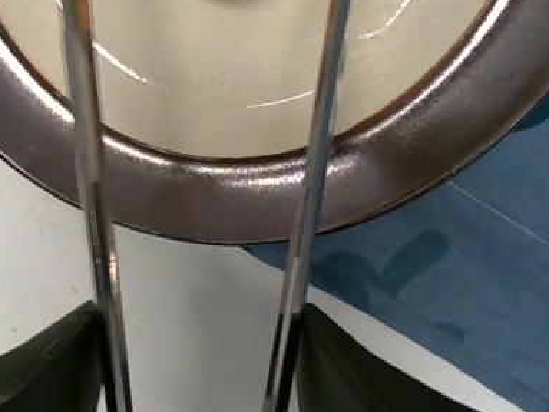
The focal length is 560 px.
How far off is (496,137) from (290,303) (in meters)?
0.090

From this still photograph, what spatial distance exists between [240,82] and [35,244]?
11.1 centimetres

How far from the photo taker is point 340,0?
0.572ft

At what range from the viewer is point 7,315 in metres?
0.234

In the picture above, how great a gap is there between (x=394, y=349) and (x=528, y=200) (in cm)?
7.1

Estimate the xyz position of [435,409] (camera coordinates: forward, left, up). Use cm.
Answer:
(8.0, -2.3, -2.9)

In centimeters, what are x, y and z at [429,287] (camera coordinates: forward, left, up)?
(20.3, -5.5, -2.9)

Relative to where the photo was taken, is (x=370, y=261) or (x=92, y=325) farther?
(x=370, y=261)

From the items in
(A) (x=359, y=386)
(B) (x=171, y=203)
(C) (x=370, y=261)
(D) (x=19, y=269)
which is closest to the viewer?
(A) (x=359, y=386)

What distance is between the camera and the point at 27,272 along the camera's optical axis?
22.7 cm

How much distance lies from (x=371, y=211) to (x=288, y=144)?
0.035 metres

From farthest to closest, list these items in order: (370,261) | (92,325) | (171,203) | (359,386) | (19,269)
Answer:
1. (19,269)
2. (370,261)
3. (171,203)
4. (92,325)
5. (359,386)

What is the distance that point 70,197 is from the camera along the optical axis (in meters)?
0.182

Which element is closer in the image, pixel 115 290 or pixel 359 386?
pixel 359 386

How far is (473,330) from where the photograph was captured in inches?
8.07

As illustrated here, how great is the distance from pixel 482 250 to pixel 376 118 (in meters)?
0.061

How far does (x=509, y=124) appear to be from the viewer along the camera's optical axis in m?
0.160

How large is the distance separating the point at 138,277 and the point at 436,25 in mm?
139

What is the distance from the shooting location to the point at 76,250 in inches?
8.71

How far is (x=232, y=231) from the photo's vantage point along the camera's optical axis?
0.180m

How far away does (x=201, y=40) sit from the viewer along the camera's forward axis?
184 mm

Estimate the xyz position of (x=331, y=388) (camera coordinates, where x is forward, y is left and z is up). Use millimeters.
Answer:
(99, -10, -32)

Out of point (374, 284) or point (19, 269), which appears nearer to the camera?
point (374, 284)
